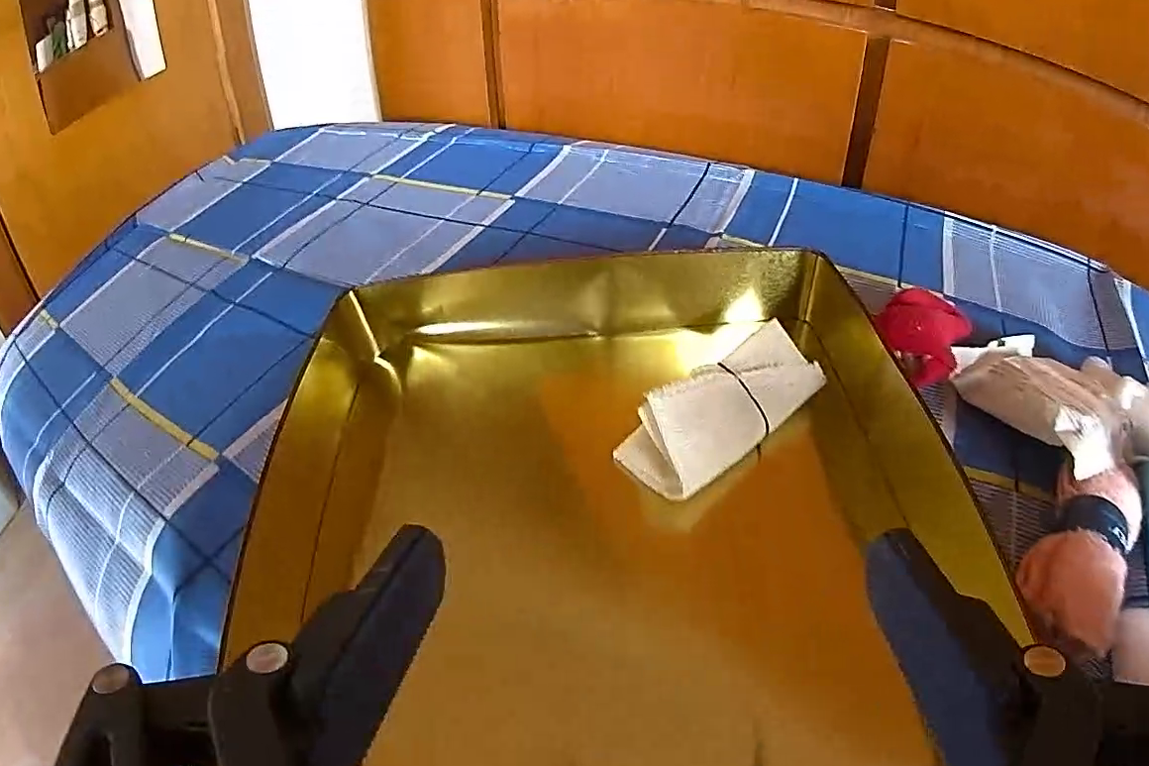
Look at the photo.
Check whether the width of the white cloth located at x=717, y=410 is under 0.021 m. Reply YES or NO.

NO

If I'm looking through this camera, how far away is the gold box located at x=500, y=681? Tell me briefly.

Roughly 0.201 m from the viewpoint.

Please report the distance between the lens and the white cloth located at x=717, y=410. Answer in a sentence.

It's 0.272 m away.

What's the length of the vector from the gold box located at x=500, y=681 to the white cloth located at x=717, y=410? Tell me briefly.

Best guess: 0.148 m.

